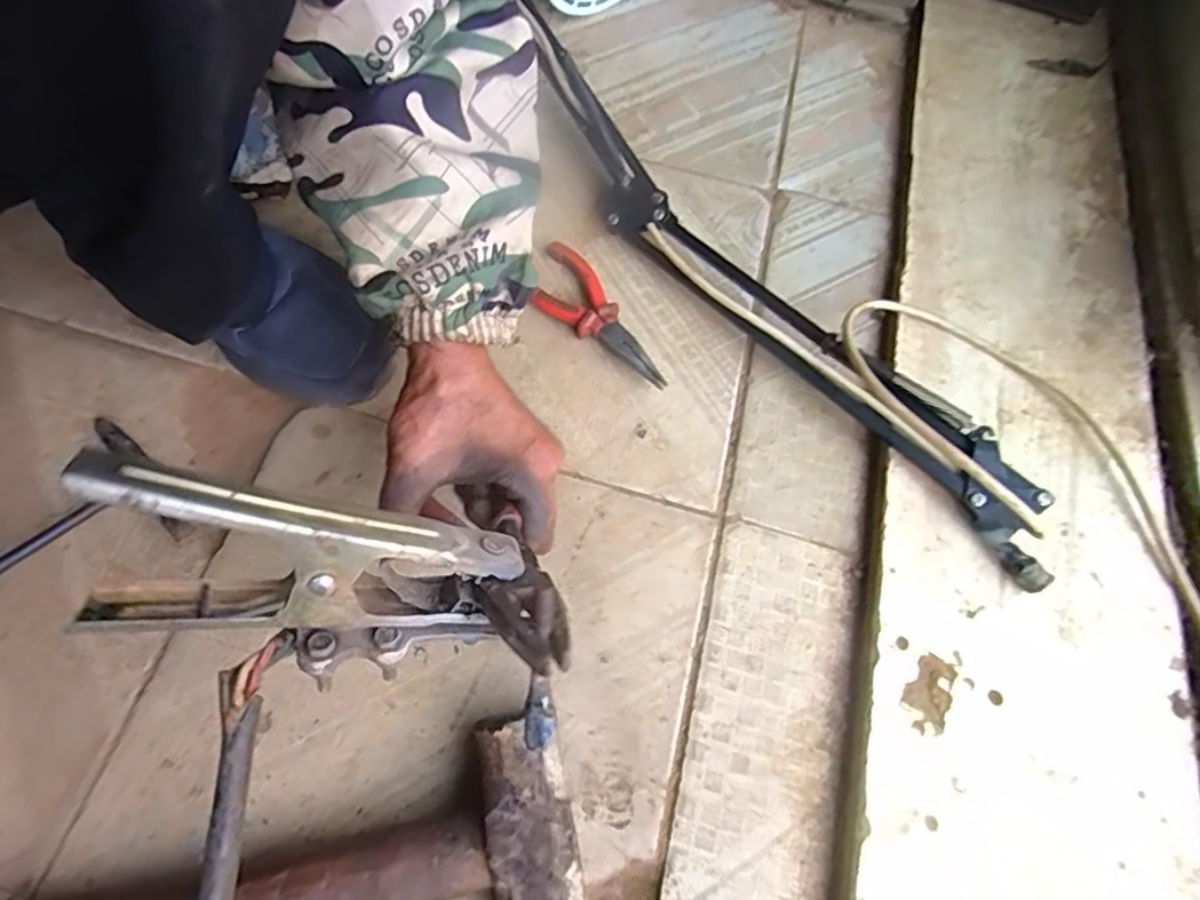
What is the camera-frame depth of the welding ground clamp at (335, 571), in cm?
26.5
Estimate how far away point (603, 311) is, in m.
0.49
